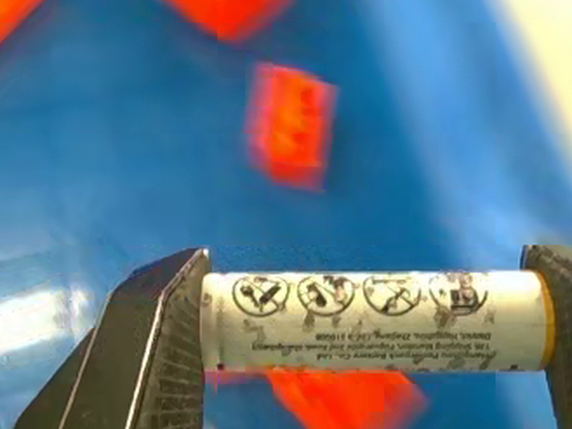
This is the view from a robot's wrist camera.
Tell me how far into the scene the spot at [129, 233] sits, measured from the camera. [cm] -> ~20.7 centimetres
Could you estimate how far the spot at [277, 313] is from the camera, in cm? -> ~9.4 centimetres
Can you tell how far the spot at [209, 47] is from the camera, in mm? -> ~231 millimetres
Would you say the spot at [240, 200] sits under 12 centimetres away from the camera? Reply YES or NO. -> NO
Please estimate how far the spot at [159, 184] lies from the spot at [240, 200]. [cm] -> ~2.6 centimetres
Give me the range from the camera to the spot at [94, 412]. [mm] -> ~64 millimetres
